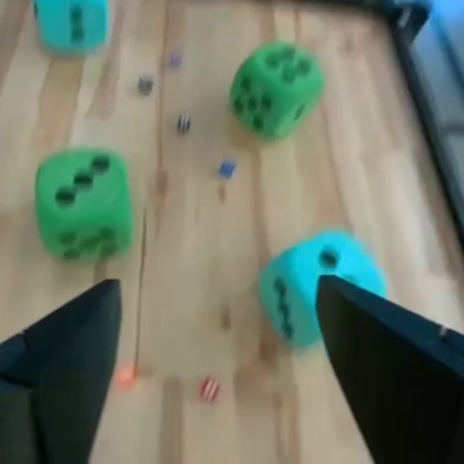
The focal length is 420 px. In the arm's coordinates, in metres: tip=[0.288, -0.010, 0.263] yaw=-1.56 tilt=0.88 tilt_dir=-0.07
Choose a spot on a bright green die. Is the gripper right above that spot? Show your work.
Bright green die: pixel (277, 84)
Going straight down, the gripper lands at: (169, 415)
Offset right in the picture: about 0.102 m
Offset up in the picture: about 0.316 m
Picture right, in the arm's axes = (cos(yaw), sin(yaw)) = (cos(-1.56), sin(-1.56)) = (0.011, -1.000)
Picture up, in the arm's axes = (-sin(yaw), cos(yaw)) = (1.000, 0.011)
Move = offset right * picture right + offset up * picture up = 0.102 * (0.011, -1.000) + 0.316 * (1.000, 0.011) = (0.317, -0.099) m
New position = tip + move = (0.288, -0.010) + (0.317, -0.099) = (0.605, -0.109) m
Length of the move = sqrt(0.317^2 + (-0.099)^2) = 0.332 m
Lined up (within 0.02 m)? 0.332 >= 0.02, so no
